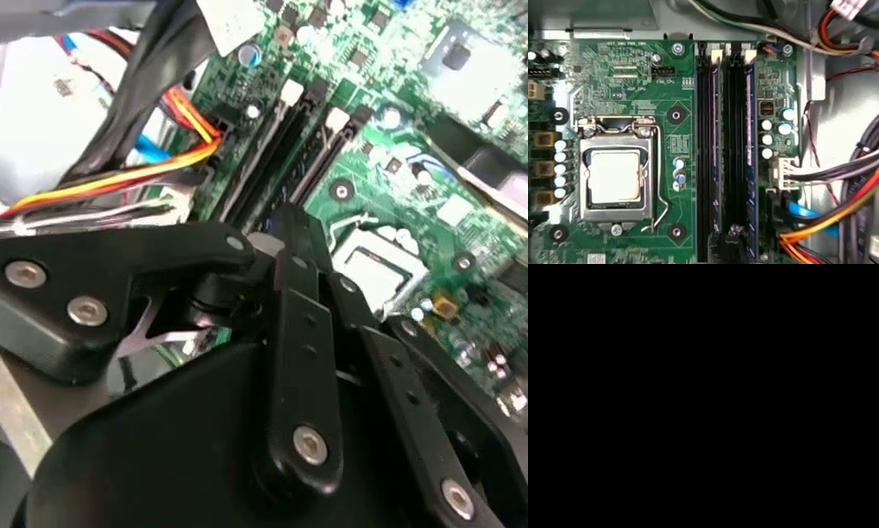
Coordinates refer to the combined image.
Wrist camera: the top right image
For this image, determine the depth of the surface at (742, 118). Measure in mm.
204 millimetres

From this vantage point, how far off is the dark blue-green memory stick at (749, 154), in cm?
19.9 centimetres

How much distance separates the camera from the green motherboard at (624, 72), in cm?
21.2 centimetres

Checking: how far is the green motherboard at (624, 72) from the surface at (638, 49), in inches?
0.7 inches

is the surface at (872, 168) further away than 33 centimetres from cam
no

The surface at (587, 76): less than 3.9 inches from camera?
no

